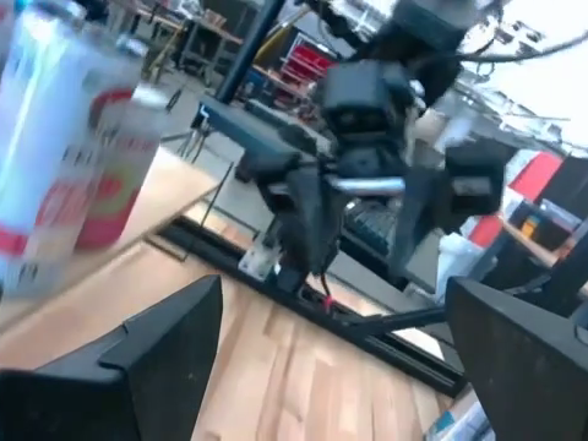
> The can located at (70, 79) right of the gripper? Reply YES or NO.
NO
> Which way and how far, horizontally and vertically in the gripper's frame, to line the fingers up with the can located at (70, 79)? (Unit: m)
0.117 m left, 0.056 m up
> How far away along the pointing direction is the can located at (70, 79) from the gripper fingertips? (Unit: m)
0.097 m
